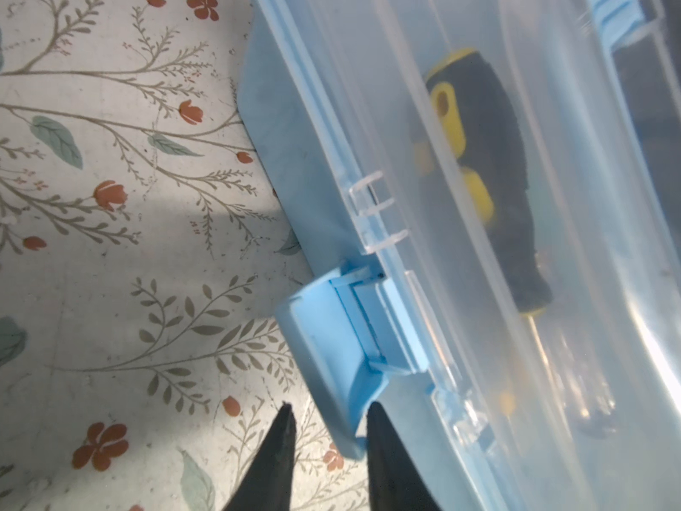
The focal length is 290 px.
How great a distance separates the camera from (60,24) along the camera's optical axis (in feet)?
0.396

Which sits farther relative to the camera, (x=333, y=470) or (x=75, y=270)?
(x=333, y=470)

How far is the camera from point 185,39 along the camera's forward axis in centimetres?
14.6

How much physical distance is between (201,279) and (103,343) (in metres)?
0.043

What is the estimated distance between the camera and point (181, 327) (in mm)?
127

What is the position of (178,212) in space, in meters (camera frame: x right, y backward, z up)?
(-0.076, -0.133, 0.019)

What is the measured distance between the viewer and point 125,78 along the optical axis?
13.0cm

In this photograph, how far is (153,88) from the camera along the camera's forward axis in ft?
0.442

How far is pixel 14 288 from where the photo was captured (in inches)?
4.03

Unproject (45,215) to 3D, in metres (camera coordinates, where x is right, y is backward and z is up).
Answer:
(-0.117, -0.109, 0.015)

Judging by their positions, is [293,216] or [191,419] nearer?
[191,419]

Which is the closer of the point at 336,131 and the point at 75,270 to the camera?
the point at 336,131

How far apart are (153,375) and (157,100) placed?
0.119 metres

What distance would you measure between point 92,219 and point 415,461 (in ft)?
0.518

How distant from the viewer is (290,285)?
6.08 inches

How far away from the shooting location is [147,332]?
0.394 feet

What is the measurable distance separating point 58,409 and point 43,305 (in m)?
0.037

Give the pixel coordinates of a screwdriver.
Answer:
(491,177)

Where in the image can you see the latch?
(332, 354)
